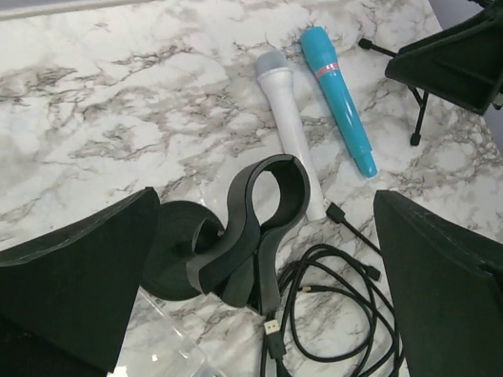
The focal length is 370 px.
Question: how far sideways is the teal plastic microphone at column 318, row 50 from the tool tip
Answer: In the left-right direction, the teal plastic microphone at column 318, row 50 is displaced from the claw by 56 mm to the right.

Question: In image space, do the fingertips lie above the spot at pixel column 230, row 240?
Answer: Yes.

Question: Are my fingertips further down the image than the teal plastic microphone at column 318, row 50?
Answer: Yes.

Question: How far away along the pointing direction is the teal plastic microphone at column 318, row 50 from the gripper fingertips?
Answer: Depth-wise, along the approach, the teal plastic microphone at column 318, row 50 lies in front of the fingers by 380 mm.

